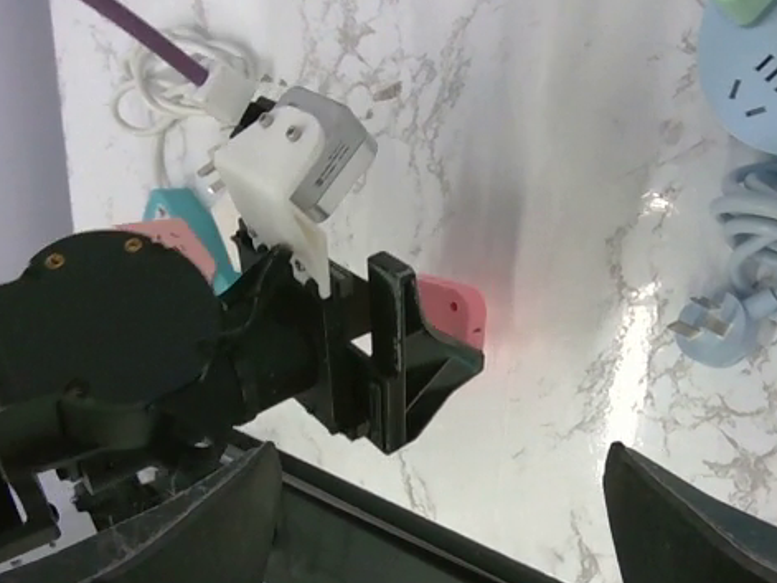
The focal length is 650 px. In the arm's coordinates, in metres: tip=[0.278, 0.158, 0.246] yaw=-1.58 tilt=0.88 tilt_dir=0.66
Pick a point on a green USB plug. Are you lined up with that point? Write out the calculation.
Green USB plug: pixel (746, 5)
Going straight down, the gripper lands at: (702, 338)
Error right in the image: about 0.017 m
Error up in the image: about 0.136 m
Image right, in the arm's axes = (cos(yaw), sin(yaw)) = (cos(-1.58), sin(-1.58)) = (-0.009, -1.000)
Image up, in the arm's axes = (-sin(yaw), cos(yaw)) = (1.000, -0.009)
Move = error right * image right + error up * image up = 0.017 * (-0.009, -1.000) + 0.136 * (1.000, -0.009) = (0.136, -0.018) m
Target = tip + move = (0.278, 0.158) + (0.136, -0.018) = (0.414, 0.140) m
Distance to move = sqrt(0.136^2 + (-0.018)^2) = 0.137 m
Lined up (within 0.02 m)? 0.137 >= 0.02, so no
